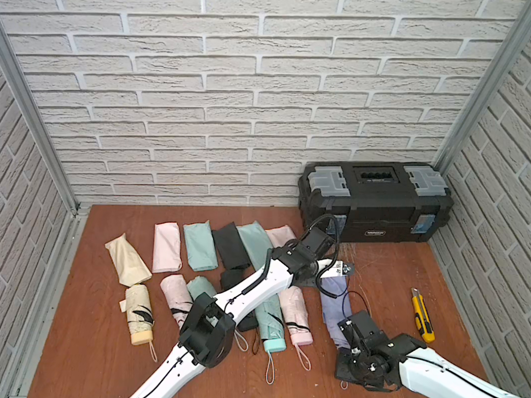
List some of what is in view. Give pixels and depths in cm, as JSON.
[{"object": "small mint green sleeve", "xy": [258, 244], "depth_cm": 112.1}, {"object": "mint green sleeved umbrella", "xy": [199, 243], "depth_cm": 111.7}, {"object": "black umbrella sleeve", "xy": [231, 250], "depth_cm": 109.8}, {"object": "beige folded umbrella", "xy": [136, 305], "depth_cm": 94.7}, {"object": "beige umbrella sleeve", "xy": [130, 268], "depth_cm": 104.0}, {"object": "black plastic toolbox", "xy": [394, 201], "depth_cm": 102.0}]
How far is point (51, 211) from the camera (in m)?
1.138
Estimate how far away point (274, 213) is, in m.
1.231
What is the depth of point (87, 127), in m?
1.042
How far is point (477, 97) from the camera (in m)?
0.943
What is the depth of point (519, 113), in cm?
84.2
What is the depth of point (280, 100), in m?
0.987
